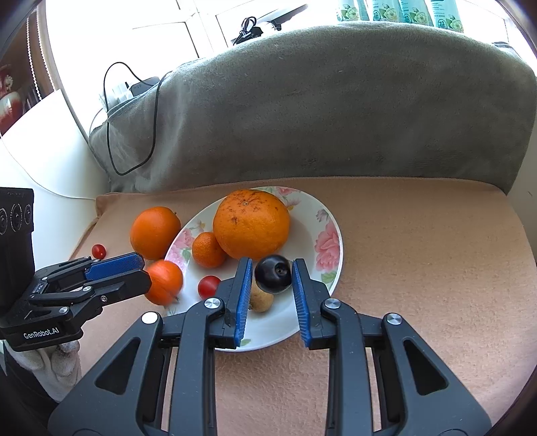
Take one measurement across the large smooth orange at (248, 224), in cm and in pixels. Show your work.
True size ≈ 6.8 cm
Endpoints: (213, 222), (289, 227)
Size in pixels = sqrt((289 - 213)^2 + (227 - 222)^2) = 76 px
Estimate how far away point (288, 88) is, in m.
0.174
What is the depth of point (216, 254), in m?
0.196
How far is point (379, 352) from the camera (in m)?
0.059
